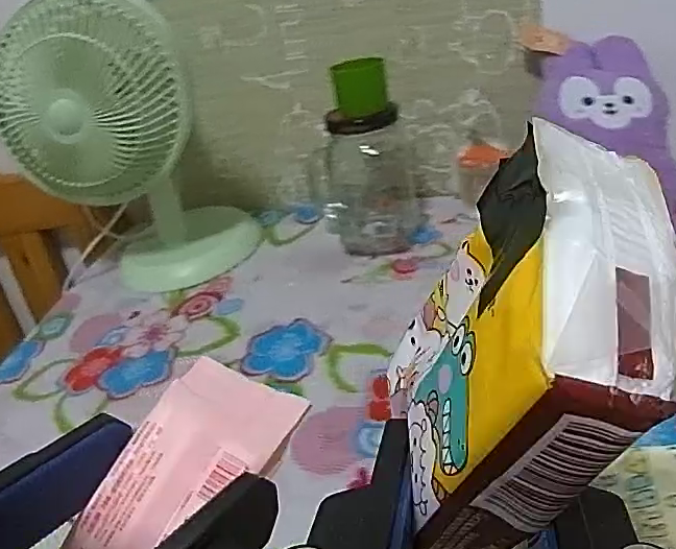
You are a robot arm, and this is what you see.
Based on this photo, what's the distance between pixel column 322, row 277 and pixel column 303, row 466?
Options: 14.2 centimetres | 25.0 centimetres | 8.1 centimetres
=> 25.0 centimetres
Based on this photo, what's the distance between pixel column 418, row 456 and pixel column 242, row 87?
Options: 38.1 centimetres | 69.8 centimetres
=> 69.8 centimetres
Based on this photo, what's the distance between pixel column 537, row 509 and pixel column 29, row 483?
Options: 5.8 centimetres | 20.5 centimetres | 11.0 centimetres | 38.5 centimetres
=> 11.0 centimetres
